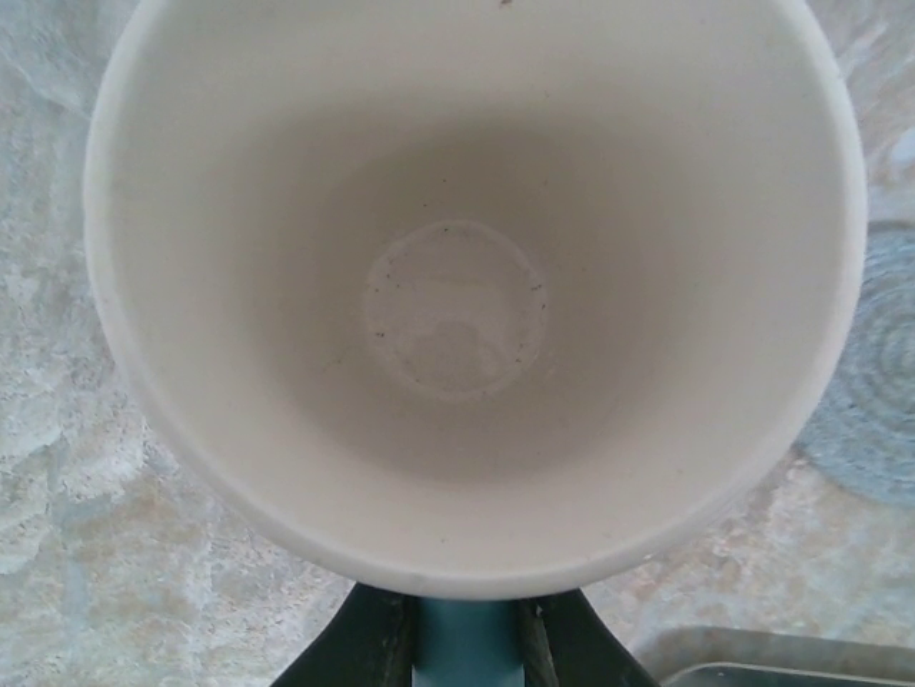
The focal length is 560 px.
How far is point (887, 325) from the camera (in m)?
0.218
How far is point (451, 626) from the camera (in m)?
0.076
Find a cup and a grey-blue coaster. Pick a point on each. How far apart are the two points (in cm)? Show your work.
Cup: pixel (475, 285), depth ≈ 15.8 cm
Grey-blue coaster: pixel (859, 435), depth ≈ 21.3 cm
Difference across the image ≈ 15.8 cm
Depth difference = 21.3 - 15.8 = 5.5 cm
Total distance = √(difference across the image² + depth difference²) = √(15.8² + 5.5²) = 16.7 cm
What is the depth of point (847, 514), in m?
0.215
